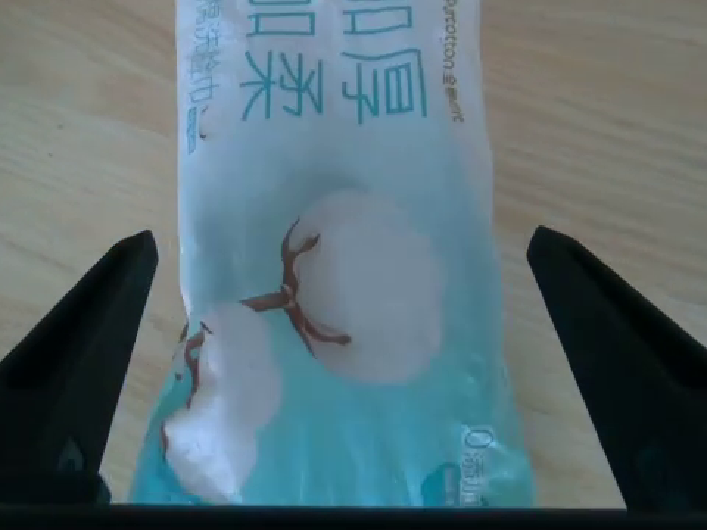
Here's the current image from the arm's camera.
Which of the surface at (11, 473) and the surface at (131, 183) is the camera farther from?
=> the surface at (131, 183)
Need depth of the surface at (314, 473) from the camera.
=> 0.108 meters
How far into the scene is the surface at (548, 46), counting from the camera?
=> 0.210 meters
Of the surface at (202, 43) and the surface at (635, 264), which lies nearer to the camera?
=> the surface at (202, 43)
